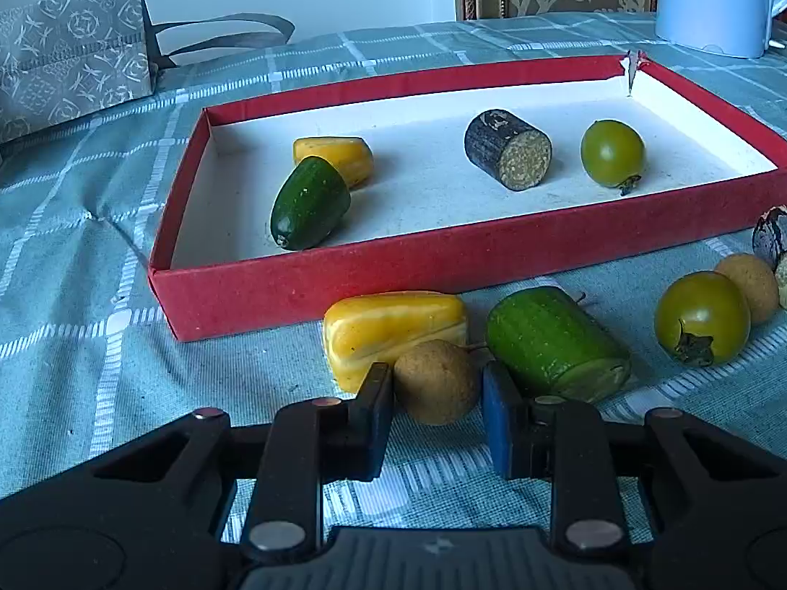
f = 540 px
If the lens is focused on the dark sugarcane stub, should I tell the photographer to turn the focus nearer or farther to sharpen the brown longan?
Nearer

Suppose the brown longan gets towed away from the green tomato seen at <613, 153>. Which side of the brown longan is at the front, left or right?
Left

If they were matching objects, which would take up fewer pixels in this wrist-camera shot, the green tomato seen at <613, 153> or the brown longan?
The green tomato

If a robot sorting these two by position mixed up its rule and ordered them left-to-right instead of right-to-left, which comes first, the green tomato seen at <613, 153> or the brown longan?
The brown longan

